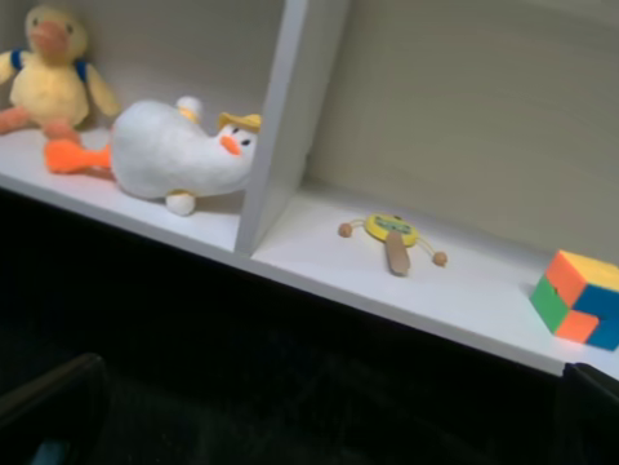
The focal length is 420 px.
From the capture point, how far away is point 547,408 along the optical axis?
0.374m

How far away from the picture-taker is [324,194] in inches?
17.98

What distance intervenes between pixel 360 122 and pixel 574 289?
25.7 cm

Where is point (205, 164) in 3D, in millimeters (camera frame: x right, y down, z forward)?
(-78, -51, 319)

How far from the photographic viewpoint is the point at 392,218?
1.379ft

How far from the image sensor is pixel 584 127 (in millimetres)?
417

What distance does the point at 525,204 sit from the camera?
18.03 inches

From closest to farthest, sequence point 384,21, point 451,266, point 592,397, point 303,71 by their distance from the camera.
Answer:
1. point 592,397
2. point 303,71
3. point 451,266
4. point 384,21

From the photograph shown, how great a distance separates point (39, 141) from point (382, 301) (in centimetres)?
34.1

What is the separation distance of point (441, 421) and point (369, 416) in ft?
0.202

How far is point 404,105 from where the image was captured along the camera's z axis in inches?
17.21

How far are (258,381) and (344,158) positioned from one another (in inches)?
10.21

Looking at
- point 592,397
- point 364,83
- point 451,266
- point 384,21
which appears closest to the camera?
point 592,397

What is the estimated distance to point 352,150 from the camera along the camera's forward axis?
0.467 m

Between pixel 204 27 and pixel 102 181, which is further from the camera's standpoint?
pixel 204 27

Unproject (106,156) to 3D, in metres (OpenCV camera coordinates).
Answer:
(-0.169, -0.063, 0.350)

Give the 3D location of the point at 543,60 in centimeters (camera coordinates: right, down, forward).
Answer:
(22.2, -16.4, 39.9)

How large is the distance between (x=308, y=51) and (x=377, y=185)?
0.222m

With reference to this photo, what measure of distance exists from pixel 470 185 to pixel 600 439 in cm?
41.1

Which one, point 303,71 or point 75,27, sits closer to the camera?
point 303,71

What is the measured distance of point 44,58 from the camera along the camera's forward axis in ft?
1.267

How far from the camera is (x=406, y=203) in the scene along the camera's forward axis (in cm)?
48.2

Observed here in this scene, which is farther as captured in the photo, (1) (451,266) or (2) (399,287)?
(1) (451,266)
